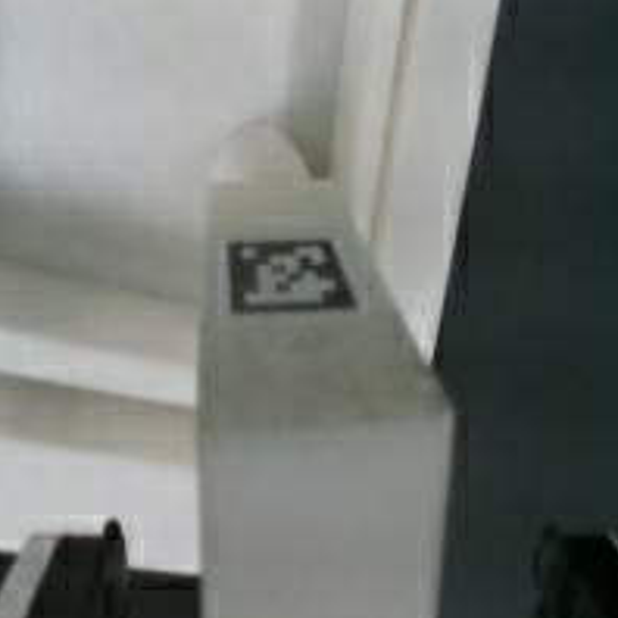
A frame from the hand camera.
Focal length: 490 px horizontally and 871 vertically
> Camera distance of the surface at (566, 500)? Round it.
8 in
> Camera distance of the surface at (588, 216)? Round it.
7 in
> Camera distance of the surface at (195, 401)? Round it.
5 in
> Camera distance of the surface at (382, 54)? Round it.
5 in
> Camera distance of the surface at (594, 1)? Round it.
6 in
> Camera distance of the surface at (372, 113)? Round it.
5 in
